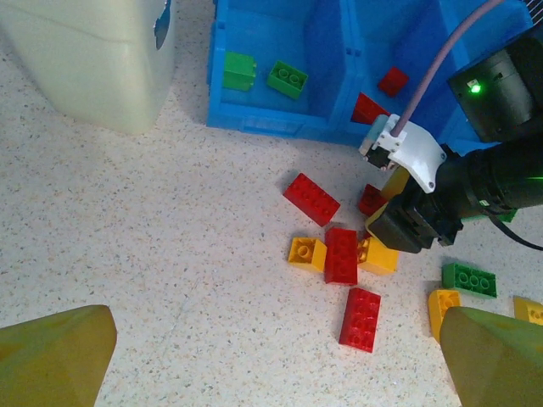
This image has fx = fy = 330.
The correct sideways move for the gripper to avoid the green lego at (285, 80) is to the left.
Compared with the green brick at (461, 277), the jaws are further to the left in the image.
the on-screen vertical direction for getting the green brick at (461, 277) to the green lego at (285, 80) is up
